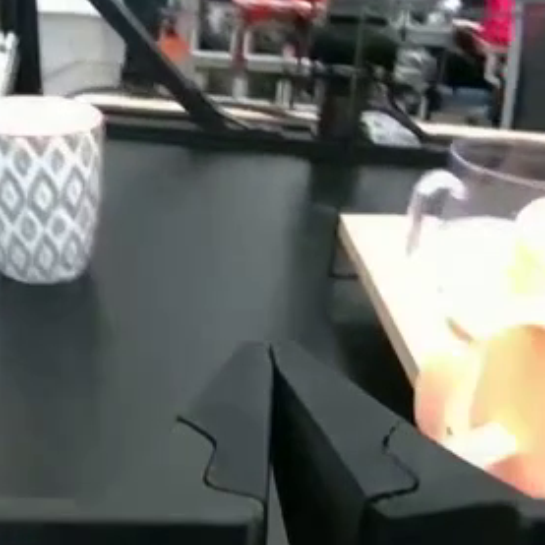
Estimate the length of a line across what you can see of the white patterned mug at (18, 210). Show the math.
True span ~ 12.1 cm
Endpoints: (17, 278), (22, 95)
Span in the image = sqrt((22 - 17)**2 + (278 - 95)**2) = 183 px
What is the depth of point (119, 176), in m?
0.616
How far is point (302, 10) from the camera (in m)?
2.411
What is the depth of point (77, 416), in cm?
31.4
